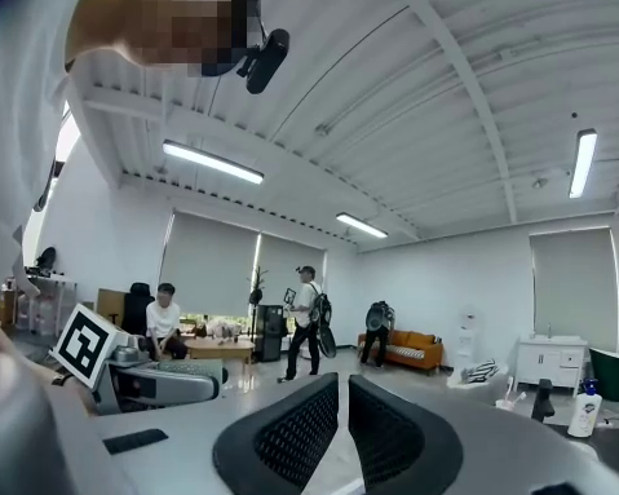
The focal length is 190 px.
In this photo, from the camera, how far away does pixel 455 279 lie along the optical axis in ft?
9.850

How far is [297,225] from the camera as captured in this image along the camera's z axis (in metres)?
4.485

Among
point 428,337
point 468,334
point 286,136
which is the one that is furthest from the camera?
point 428,337

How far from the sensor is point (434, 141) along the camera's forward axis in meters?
1.678

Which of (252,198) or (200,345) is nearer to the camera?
(200,345)

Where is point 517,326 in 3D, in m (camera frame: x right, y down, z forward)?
(3.234, 1.122, 1.856)

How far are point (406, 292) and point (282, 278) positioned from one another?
8.998 ft

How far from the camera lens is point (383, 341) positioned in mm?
3070

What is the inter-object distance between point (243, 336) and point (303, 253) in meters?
2.211

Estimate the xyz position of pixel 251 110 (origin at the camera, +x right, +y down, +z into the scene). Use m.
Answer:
(-0.591, -1.333, 1.769)

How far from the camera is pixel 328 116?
1.740 metres

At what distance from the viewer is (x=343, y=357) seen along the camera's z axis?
3.674 m

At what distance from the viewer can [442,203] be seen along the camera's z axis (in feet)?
8.760

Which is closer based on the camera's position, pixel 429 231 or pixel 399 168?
pixel 399 168

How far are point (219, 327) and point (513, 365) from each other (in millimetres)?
5070

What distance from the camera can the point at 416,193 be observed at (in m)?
2.598

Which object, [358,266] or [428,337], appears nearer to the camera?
[428,337]

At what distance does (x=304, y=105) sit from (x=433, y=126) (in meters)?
1.203

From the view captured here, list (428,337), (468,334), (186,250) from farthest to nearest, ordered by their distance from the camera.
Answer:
(186,250) > (428,337) > (468,334)

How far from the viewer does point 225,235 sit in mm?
3834

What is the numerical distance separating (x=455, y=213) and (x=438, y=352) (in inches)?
99.82

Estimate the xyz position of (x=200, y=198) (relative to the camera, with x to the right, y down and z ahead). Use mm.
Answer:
(-1981, -926, 3474)

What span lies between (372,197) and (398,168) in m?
0.765
